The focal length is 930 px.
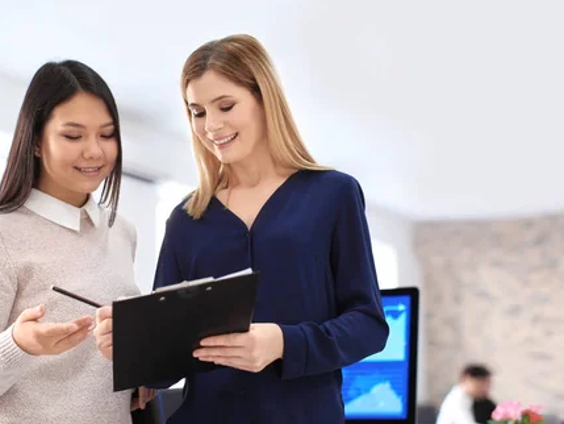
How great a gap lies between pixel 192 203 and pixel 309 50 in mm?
4216

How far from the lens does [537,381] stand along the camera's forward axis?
1072cm

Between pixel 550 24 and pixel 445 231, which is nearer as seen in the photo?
pixel 550 24

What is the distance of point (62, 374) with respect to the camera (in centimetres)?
150

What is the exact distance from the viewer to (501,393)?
427 inches

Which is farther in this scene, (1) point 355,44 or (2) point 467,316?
(2) point 467,316

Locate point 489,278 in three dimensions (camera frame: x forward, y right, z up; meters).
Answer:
(11.26, 2.49, -0.80)

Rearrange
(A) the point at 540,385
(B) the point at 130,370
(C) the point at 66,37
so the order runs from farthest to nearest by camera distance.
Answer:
(A) the point at 540,385 → (C) the point at 66,37 → (B) the point at 130,370

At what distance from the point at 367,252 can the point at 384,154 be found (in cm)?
683

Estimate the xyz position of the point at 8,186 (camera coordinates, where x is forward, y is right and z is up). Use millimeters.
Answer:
(1588, -475, 44)

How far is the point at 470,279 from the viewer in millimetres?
11375

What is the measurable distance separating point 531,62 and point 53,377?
5.11 meters

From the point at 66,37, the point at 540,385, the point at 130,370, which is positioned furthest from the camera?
the point at 540,385

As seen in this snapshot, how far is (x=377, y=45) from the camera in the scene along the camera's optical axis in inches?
220

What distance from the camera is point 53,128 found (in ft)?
5.21

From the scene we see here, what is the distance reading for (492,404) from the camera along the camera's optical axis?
733 centimetres

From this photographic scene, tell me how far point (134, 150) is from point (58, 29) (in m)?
2.03

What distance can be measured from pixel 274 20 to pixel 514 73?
75.2 inches

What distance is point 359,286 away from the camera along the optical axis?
1435 mm

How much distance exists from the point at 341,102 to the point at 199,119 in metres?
5.27

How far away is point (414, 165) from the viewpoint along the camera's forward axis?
8562mm

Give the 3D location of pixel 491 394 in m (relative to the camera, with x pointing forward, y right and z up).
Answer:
(10.75, 2.39, -2.09)

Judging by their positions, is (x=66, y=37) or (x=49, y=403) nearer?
(x=49, y=403)
